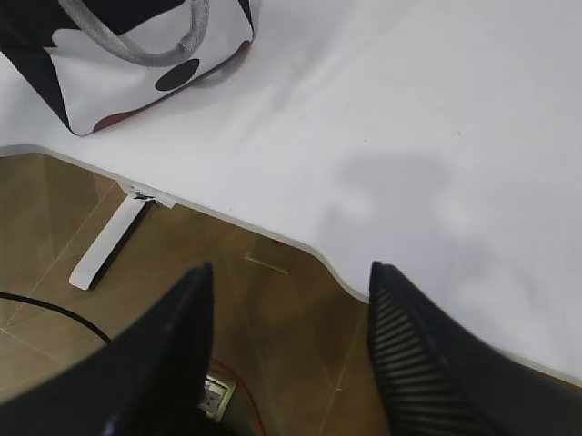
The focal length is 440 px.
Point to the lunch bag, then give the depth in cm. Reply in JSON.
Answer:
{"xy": [92, 91], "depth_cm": 43.5}

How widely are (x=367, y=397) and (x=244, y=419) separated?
31.3 cm

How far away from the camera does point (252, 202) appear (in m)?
0.427

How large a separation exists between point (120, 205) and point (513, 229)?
1.241 m

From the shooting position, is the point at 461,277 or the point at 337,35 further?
the point at 337,35

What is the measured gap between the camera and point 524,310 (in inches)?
14.19

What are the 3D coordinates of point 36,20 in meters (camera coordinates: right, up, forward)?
(-0.210, 0.149, 0.368)

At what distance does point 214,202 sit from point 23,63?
0.711 feet

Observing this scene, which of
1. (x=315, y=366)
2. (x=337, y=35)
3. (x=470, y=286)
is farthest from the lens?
(x=315, y=366)

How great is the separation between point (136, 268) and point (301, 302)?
497 millimetres

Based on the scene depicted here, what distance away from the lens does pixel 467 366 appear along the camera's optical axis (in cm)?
7.3

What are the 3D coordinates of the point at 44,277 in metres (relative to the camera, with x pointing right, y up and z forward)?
(-0.725, -0.222, 1.312)

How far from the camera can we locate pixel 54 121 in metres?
0.491

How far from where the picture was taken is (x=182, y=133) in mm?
476

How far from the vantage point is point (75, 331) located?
3.955 feet

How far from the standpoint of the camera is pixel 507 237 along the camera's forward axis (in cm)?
39.5

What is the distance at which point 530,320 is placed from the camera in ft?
1.169

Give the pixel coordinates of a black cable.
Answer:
(47,305)
